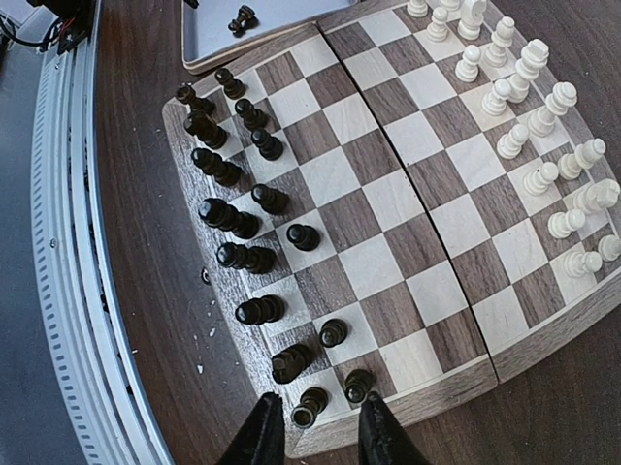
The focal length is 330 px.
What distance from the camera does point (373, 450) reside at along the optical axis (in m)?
0.066

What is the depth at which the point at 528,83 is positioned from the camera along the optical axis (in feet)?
0.547

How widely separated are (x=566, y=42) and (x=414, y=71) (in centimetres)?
17.1

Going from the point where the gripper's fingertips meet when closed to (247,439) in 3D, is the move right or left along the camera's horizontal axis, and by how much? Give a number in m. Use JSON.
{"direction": "left", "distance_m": 0.017}

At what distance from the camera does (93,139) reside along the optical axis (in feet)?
0.954

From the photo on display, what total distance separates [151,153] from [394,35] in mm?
226

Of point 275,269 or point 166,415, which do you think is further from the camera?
point 166,415

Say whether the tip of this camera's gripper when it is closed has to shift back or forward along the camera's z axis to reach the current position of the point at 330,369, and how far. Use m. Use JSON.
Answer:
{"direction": "forward", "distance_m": 0.092}

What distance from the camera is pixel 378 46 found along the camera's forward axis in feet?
0.687

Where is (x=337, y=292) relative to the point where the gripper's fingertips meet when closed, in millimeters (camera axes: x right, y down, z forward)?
(11, -18, 99)

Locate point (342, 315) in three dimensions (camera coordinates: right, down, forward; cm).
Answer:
(1.5, 5.0, 18.8)

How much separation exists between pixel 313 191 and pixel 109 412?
0.922 feet

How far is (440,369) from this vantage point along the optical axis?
171 millimetres

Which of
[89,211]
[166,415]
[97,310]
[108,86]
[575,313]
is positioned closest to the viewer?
[575,313]

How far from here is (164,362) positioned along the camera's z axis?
0.770ft

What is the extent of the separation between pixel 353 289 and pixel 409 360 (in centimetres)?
5.4

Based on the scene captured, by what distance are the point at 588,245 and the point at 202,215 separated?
0.231m

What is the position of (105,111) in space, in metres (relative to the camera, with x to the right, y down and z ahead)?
(-0.230, -0.129, 0.294)

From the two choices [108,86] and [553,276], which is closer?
[553,276]

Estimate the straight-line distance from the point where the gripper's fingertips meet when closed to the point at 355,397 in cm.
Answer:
7.2

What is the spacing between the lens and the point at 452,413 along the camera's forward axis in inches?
7.33

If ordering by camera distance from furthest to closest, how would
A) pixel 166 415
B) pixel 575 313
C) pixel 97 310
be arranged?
pixel 97 310 → pixel 166 415 → pixel 575 313

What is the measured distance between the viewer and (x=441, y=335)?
0.174 metres

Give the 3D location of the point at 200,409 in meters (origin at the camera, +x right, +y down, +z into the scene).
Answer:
(-0.091, 0.141, 0.223)

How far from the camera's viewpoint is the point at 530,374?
0.179 metres

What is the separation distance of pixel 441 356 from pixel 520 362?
5.2cm

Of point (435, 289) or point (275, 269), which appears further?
point (275, 269)
